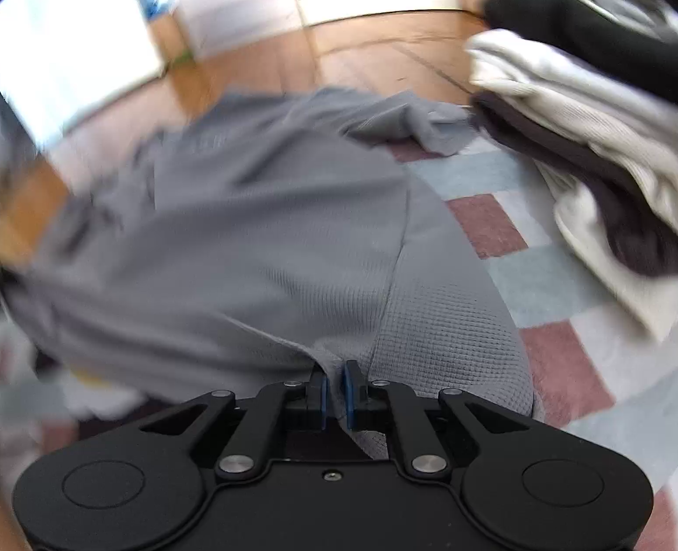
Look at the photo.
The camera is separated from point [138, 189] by 35.0 centimeters.
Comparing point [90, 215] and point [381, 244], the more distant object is point [90, 215].
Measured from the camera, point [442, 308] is 15.5 centimeters away.
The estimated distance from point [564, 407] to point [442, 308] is 10.1 centimeters.
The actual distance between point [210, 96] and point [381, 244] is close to 67.1 centimeters.
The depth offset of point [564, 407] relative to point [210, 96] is -48.5 centimeters.
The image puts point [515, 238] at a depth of 22.8 centimeters.
